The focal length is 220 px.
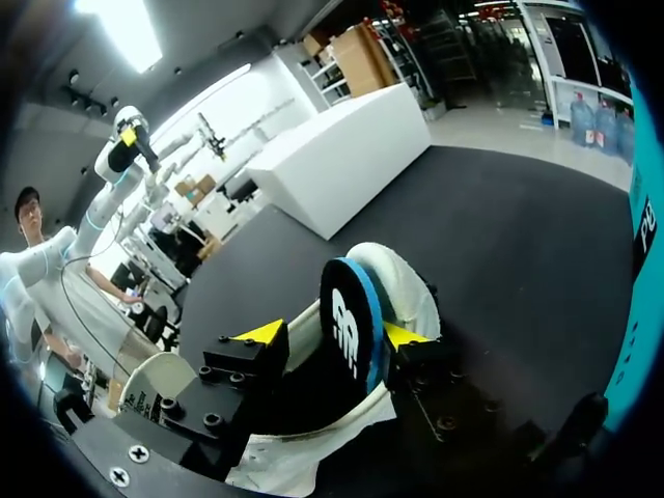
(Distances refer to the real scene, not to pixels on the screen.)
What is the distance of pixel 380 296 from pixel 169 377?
122 millimetres

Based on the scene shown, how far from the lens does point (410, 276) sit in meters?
0.098

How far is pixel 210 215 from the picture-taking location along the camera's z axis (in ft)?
10.469

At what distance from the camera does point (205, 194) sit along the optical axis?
3.553m

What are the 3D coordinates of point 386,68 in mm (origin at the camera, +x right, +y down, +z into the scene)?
(745, -2413, 2255)

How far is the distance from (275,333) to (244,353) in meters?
0.024

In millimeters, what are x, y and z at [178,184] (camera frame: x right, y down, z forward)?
(-2825, -1102, 3223)

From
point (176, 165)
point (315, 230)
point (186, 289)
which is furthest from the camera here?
point (176, 165)

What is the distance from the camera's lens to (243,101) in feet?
11.786

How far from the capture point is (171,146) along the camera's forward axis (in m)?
1.066

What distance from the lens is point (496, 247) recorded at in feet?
0.593

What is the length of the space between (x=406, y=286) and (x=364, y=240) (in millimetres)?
209

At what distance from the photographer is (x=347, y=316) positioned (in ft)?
0.355

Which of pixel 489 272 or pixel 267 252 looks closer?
pixel 489 272

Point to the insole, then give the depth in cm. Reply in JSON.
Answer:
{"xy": [350, 330], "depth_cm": 10.6}

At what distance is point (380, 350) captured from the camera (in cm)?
8.9

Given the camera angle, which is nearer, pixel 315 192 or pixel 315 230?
pixel 315 192

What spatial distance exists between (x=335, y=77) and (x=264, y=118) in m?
1.777
